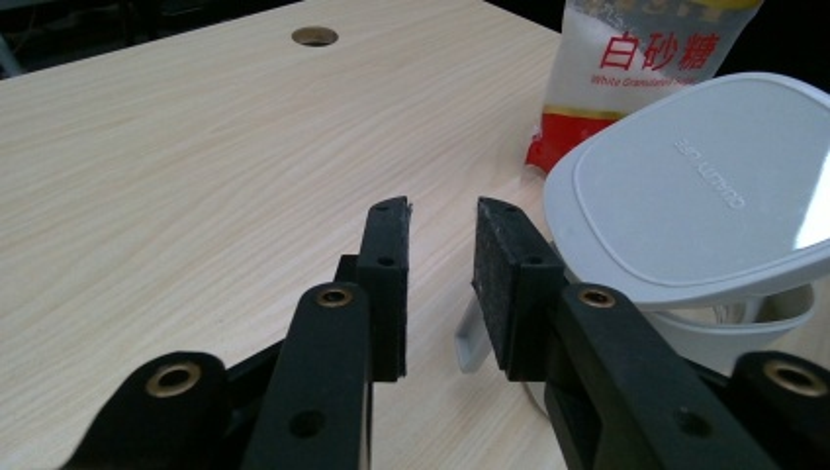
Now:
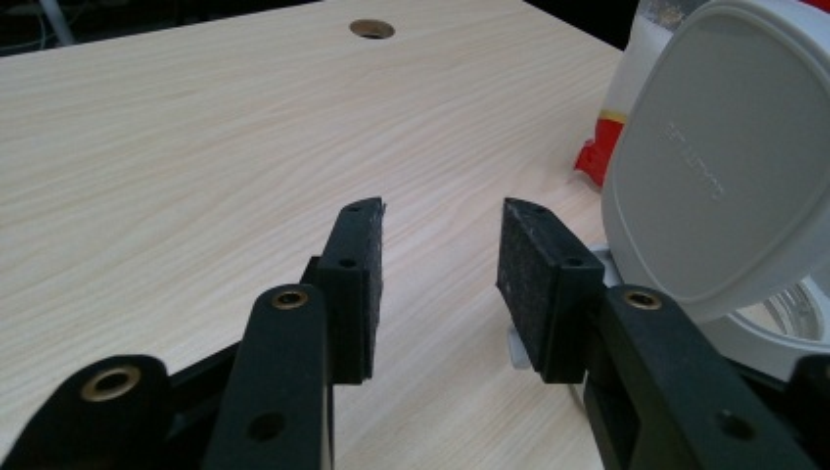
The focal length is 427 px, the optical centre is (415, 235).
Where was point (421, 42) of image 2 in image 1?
[366, 45]
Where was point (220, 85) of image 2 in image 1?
[159, 109]
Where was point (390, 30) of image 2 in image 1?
[333, 35]
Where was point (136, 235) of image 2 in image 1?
[75, 274]
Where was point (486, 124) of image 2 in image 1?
[433, 124]
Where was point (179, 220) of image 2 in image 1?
[120, 253]
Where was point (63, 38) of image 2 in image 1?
[9, 68]
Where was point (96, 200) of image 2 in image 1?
[31, 242]
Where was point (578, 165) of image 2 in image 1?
[529, 159]
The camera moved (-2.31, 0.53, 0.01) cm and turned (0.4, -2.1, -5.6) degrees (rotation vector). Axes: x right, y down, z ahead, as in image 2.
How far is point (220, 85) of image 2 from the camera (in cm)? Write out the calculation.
Match in image 1: (159, 109)
Lens distortion: small
Corrected for the turn = (159, 109) rotated by (-0.4, 2.1, 5.6) degrees = (193, 92)
Shift in x = 193 - 220 = -27 px
Pixels from centre = 193 - 415 = -222 px
Depth = (focal length × move right - pixels from centre × move ahead) / shift = (427 × (-2.31) - (-222) × 0.01) / (-27) = (-986.37 - (-2.22)) / (-27) = -984.15 / (-27) = 36.4 cm
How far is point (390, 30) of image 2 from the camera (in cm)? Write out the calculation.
Match in image 1: (333, 35)
Lens distortion: small
Corrected for the turn = (333, 35) rotated by (-0.4, 2.1, 5.6) degrees = (369, 33)
Shift in x = 369 - 390 = -21 px
Pixels from centre = 369 - 415 = -46 px
Depth = (focal length × move right - pixels from centre × move ahead) / shift = (427 × (-2.31) - (-46) × 0.01) / (-21) = (-986.37 - (-0.46)) / (-21) = -985.91 / (-21) = 46.9 cm
